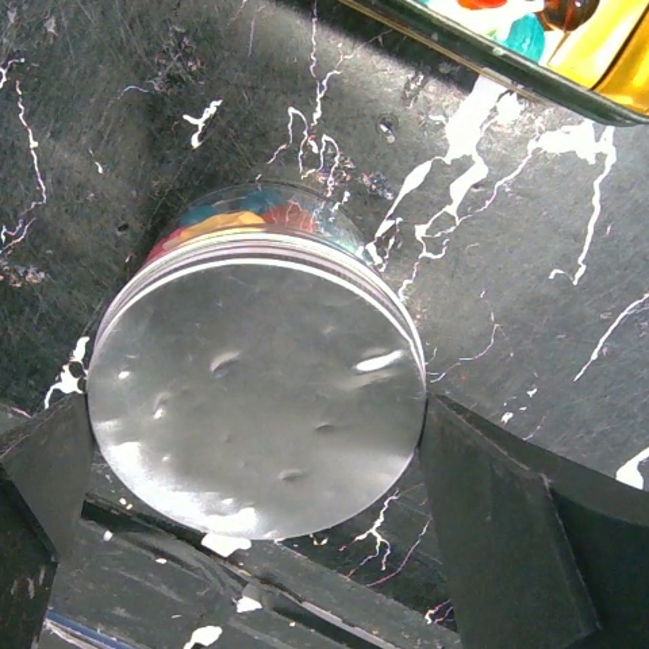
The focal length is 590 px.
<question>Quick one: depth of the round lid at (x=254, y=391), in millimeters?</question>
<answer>~139mm</answer>
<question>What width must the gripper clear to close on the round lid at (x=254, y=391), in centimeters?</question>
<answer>~8.0cm</answer>
